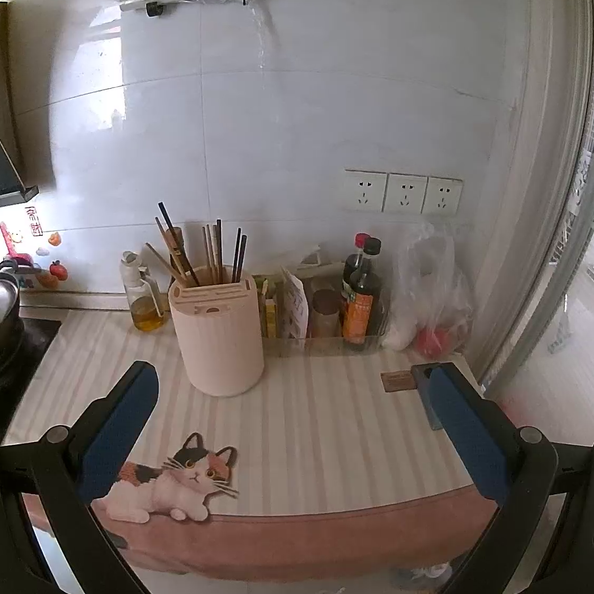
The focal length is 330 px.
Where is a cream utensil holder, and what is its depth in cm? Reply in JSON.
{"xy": [217, 318], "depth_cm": 43.8}
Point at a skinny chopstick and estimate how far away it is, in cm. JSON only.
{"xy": [161, 206], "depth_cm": 56.2}
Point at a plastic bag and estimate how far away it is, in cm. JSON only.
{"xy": [431, 297], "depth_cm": 55.0}
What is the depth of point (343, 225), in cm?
62.0
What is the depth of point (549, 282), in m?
0.466
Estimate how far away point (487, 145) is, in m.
0.525
